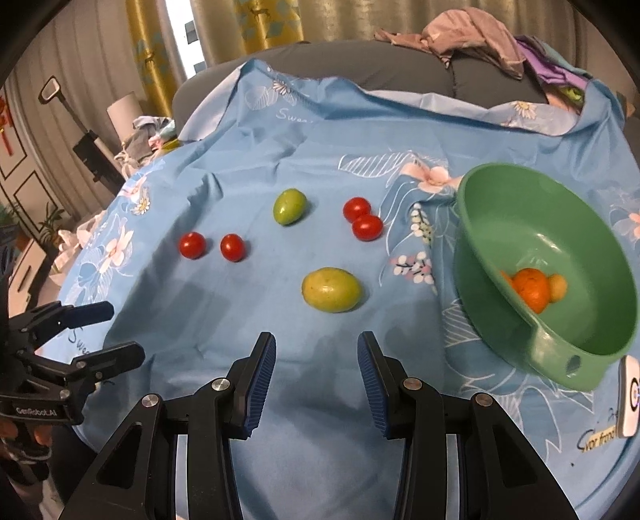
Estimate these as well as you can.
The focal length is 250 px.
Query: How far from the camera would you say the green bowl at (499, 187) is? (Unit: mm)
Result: 186
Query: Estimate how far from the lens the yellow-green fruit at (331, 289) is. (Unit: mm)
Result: 178
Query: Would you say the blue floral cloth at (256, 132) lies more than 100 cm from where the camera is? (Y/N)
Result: N
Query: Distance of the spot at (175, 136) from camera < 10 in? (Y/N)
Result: N
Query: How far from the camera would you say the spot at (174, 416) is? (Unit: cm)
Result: 6.0
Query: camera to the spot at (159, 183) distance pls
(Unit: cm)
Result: 37.2
